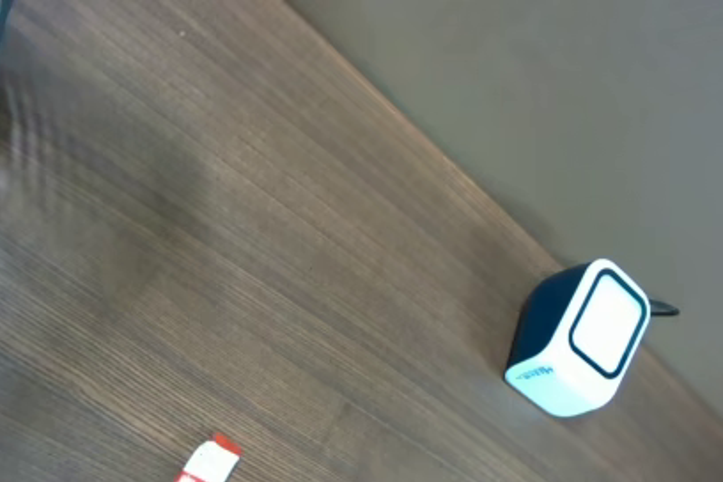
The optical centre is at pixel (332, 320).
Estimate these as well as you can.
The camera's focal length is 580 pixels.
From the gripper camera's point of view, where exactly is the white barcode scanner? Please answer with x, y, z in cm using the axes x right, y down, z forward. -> (21.7, 0.0, 49.1)
